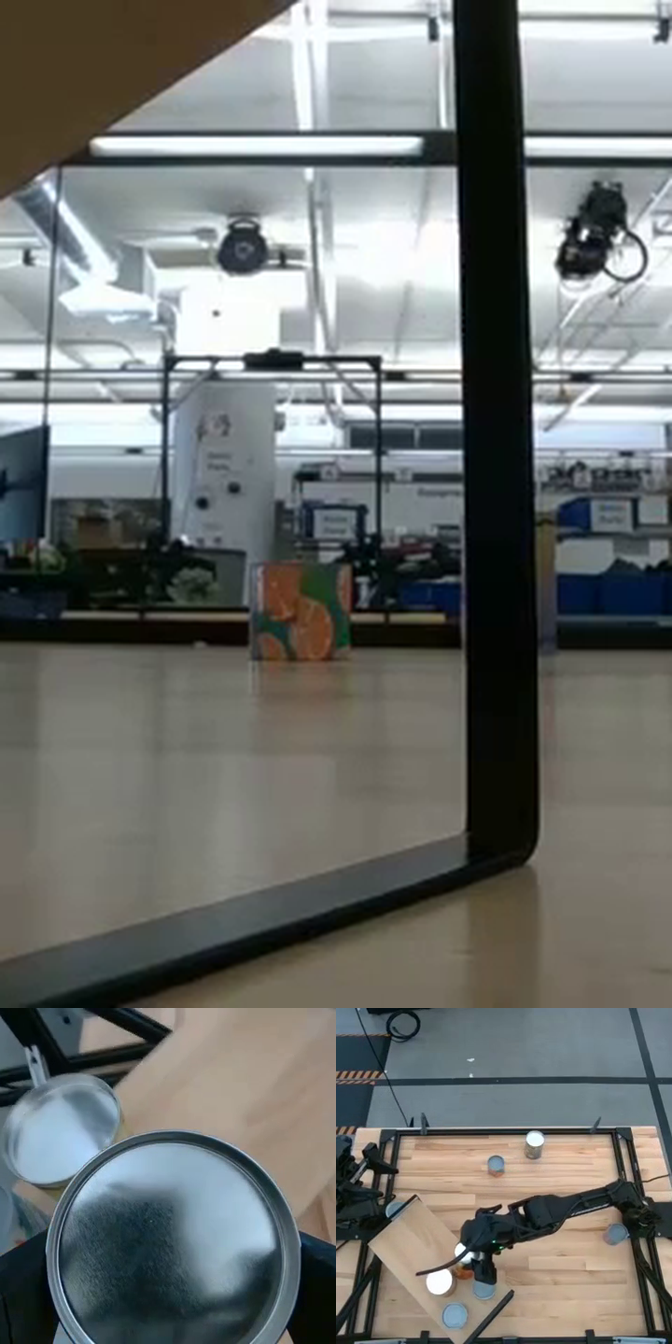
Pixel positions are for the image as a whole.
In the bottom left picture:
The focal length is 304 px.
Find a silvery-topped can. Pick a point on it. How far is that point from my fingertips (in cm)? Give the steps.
Where the fingertips would meet: pixel (170, 1229), depth ≈ 10.9 cm
Silvery-topped can: pixel (173, 1241), depth ≈ 8.0 cm
Forward = object depth - fingertip depth = 8.0 - 10.9 = -2.9 cm
Right of the fingertips ≈ -0.2 cm
Down from the fingertips ≈ -0.2 cm
Distance = √(forward² + right² + down²) = √((-2.9)² + (-0.2)² + (-0.2)²) = 2.9 cm
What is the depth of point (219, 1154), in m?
0.08
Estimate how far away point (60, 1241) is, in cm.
8.0
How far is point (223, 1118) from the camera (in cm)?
25.1
